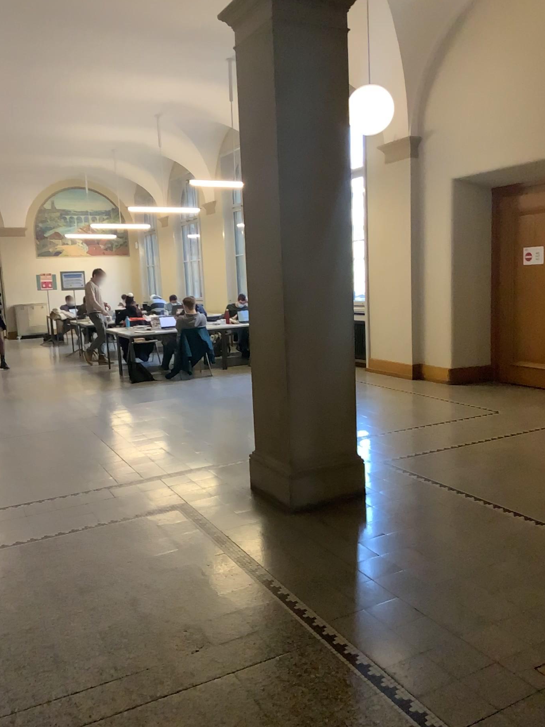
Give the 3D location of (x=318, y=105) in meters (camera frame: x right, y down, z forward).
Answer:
(0.29, -1.63, 3.98)

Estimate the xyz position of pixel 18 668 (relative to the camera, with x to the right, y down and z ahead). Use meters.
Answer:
(-1.04, 1.25, 2.59)

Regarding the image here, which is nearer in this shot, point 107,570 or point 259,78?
point 107,570

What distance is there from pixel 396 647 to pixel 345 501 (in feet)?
5.49

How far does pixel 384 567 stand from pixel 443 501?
101 centimetres

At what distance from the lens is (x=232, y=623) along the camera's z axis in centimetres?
285

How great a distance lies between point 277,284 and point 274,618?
2040mm

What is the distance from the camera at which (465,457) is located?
499 cm

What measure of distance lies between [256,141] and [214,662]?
9.87 feet

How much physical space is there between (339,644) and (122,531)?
5.81 feet

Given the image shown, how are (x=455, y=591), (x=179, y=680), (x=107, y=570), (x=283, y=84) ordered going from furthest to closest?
(x=283, y=84)
(x=107, y=570)
(x=455, y=591)
(x=179, y=680)

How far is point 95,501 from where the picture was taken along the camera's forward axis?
176 inches

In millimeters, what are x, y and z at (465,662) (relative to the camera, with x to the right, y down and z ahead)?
(756, 1175, 2495)

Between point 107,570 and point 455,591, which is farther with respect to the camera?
point 107,570

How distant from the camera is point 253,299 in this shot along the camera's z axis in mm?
4128

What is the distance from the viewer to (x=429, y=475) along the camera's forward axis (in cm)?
465

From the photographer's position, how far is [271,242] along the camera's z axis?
13.0 ft

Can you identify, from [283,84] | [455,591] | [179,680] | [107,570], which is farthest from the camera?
[283,84]

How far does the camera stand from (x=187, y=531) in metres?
3.89

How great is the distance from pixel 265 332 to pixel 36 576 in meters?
1.97

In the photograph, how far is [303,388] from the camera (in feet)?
13.6

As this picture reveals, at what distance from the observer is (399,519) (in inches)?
154

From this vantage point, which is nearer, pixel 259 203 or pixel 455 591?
pixel 455 591
